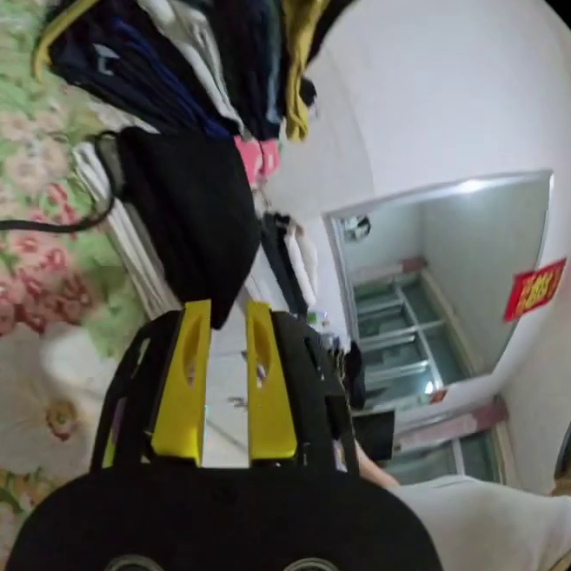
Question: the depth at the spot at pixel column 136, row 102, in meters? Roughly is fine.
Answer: Looks like 0.29 m.

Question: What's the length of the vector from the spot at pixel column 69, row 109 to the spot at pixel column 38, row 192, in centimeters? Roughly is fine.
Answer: Around 14 cm, point to point.

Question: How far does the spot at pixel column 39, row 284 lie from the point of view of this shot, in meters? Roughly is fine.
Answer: About 0.13 m from the camera.

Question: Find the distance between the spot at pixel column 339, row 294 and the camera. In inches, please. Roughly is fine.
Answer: Close to 61 in.

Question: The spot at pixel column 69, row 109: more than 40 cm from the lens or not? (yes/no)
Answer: No

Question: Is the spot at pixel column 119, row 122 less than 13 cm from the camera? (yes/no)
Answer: No

